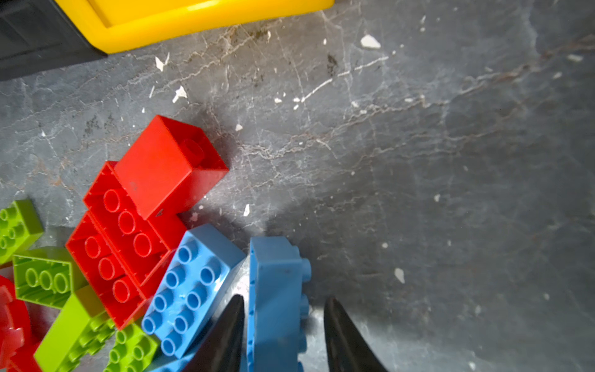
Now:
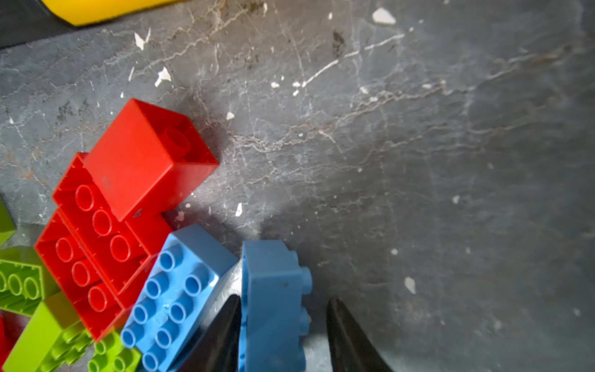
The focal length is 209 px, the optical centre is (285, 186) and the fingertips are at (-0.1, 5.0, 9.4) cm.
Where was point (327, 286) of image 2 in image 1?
[325, 278]
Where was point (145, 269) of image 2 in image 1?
[164, 263]
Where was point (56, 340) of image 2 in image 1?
[84, 328]
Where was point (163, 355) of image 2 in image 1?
[180, 340]
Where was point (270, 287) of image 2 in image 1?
[274, 274]
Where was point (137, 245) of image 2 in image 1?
[158, 241]
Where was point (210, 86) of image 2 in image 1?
[221, 102]
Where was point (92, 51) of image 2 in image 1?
[118, 73]
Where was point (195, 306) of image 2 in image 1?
[209, 295]
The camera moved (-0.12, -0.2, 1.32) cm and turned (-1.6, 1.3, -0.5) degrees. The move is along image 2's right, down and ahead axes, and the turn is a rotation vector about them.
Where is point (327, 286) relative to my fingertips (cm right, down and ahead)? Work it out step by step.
Match in image 1: (325, 278)
Lens distortion: small
Without the rotation = (325, 278) rotated by (1.6, -1.3, 0.5) degrees = (319, 271)
Disparity in y = 271 - 286 = -15 px
Pixels from centre = 271 - 186 = 85 px
Depth = (focal length · move down - pixels from centre · move ahead) / disparity = (209 · (-0.2) - 85 · 1.32) / (-15) = (-41.8 - 112.2) / (-15) = -154 / (-15) = 10.3 cm
Right of the camera ≈ 2.1 cm
Down from the camera ≈ 4.7 cm
Offset = (right, down, depth) - fingertips = (2.1, 4.7, 10.3) - (-0.1, 5.0, 9.4) = (2.2, -0.3, 0.9) cm
Between the fingers? maybe
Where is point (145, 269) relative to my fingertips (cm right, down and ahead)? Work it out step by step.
Match in image 1: (164, 263)
Lens distortion: small
Without the rotation = (164, 263) rotated by (1.6, -1.3, 0.5) degrees = (158, 256)
Disparity in x = 158 - 145 = 13 px
Pixels from centre = 158 - 285 = -127 px
Depth = (focal length · move right - pixels from centre · move ahead) / disparity = (209 · (-0.12) - (-127) · 1.32) / 13 = (-25.08 - (-167.64)) / 13 = 142.56 / 13 = 11.0 cm
Right of the camera ≈ -7.4 cm
Down from the camera ≈ 4.1 cm
Offset = (right, down, depth) - fingertips = (-7.4, 4.1, 11.0) - (-0.1, 5.0, 9.4) = (-7.3, -0.9, 1.6) cm
Between the fingers? no
